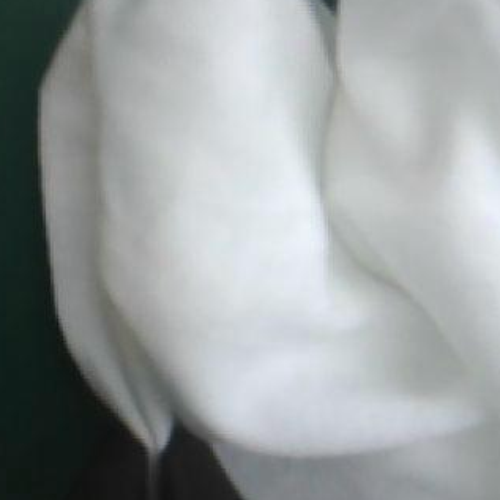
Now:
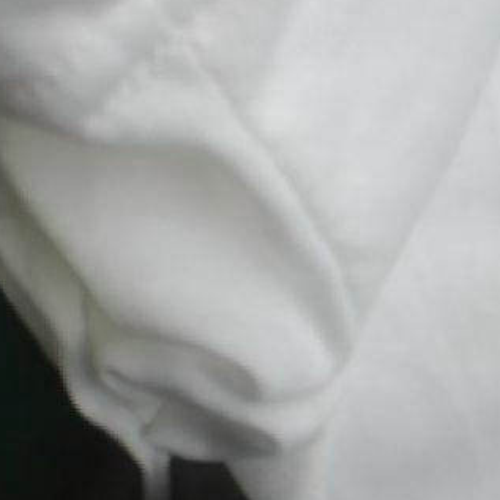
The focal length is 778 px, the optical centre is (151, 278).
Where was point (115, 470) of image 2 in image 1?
on the gripper
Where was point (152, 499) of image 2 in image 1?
on the gripper
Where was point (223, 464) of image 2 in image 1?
on the gripper
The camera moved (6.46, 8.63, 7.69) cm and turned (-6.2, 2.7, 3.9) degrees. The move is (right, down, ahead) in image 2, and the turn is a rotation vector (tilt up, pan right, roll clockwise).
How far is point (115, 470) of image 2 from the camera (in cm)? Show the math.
Match in image 1: it moves with the camera, so can't triangulate
Estimated depth ≈ 10.0 cm
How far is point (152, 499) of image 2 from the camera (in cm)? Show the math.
Match in image 1: it moves with the camera, so can't triangulate
Estimated depth ≈ 10.6 cm
